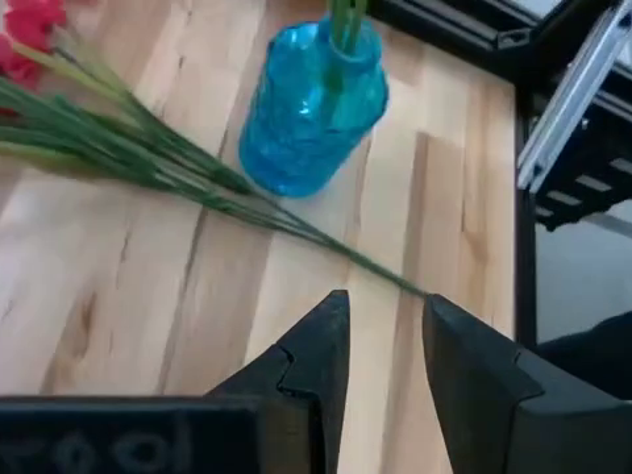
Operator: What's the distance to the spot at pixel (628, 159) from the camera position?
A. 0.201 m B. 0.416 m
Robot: B.
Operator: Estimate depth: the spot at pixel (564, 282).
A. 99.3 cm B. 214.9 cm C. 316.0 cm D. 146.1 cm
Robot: D.
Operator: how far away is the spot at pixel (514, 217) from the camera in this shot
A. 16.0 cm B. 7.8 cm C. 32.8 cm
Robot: C.
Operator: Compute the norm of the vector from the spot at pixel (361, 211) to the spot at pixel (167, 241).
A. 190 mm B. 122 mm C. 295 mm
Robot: B.
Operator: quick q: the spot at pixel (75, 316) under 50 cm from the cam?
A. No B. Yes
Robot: B.
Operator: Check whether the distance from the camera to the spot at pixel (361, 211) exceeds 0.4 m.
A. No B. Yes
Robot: A.
